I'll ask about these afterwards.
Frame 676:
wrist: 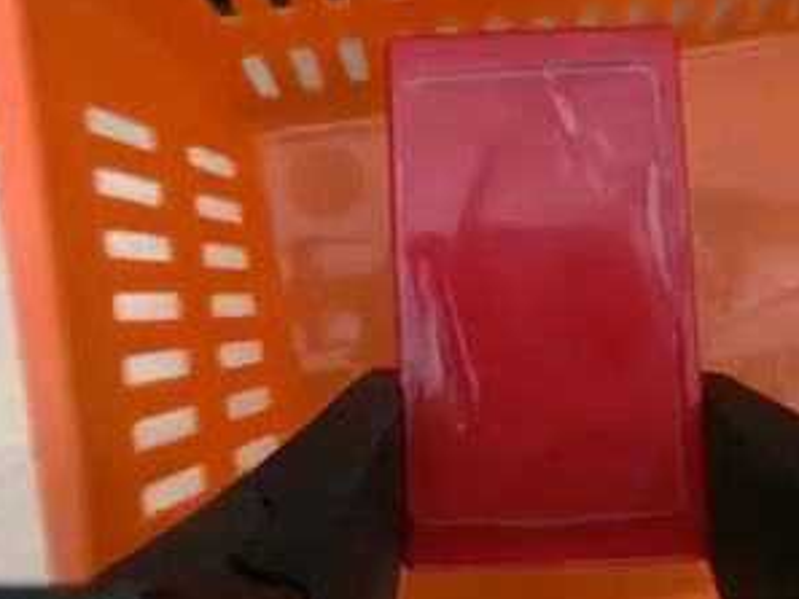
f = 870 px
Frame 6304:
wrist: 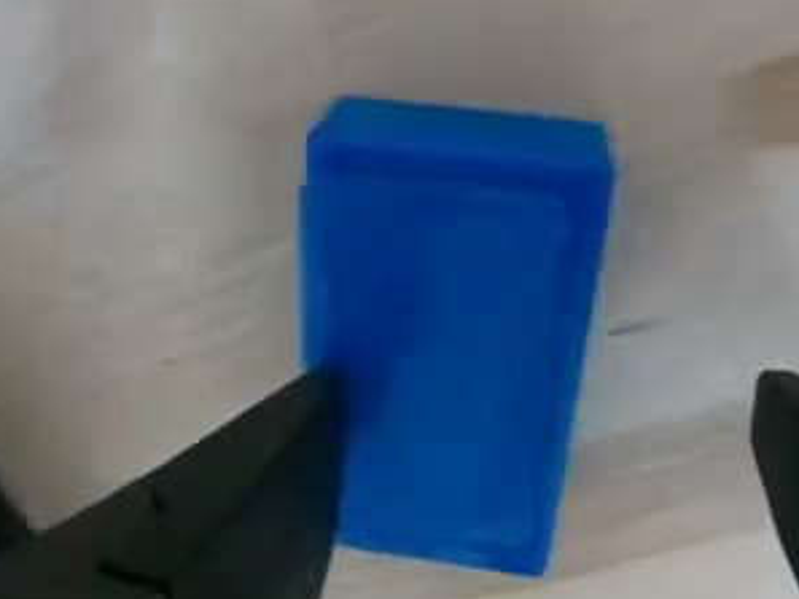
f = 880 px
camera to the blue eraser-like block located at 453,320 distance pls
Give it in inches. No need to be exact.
4 inches
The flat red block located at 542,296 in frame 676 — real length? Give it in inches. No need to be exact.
2 inches
